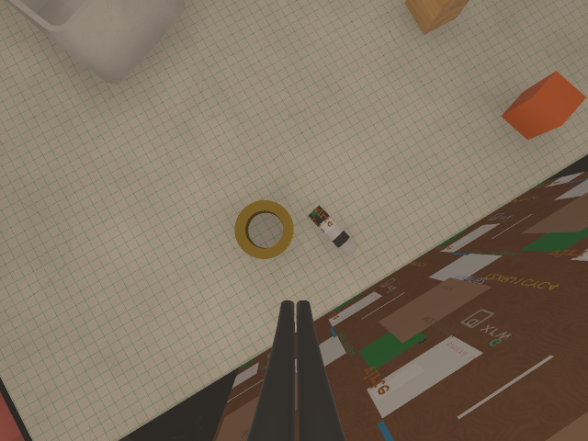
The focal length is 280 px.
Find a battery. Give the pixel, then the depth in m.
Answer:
(333, 231), 0.244 m

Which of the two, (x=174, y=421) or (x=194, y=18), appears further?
(x=174, y=421)

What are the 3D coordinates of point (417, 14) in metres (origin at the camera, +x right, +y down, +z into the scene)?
(0.118, -0.198, 0.270)

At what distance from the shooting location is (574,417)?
0.219m

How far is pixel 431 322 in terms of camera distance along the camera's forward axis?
18.00 inches

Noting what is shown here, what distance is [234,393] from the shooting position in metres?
0.620

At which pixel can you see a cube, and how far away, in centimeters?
(544, 106), 23.7 centimeters

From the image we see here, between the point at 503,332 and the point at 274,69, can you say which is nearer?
the point at 274,69

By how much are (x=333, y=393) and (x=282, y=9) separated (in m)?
0.491

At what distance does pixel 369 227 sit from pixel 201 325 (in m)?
0.175

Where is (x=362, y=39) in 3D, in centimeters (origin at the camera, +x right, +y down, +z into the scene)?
(6.6, -17.5, 27.3)

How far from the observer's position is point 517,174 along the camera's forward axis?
267mm

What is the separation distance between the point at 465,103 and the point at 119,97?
0.327 metres

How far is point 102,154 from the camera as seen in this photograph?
25.8 centimetres

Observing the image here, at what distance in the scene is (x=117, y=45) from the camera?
236 millimetres

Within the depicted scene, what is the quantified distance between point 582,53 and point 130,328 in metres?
0.502

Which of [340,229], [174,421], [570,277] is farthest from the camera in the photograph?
[174,421]

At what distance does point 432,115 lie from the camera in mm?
269

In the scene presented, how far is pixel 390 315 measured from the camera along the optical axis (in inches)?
22.10
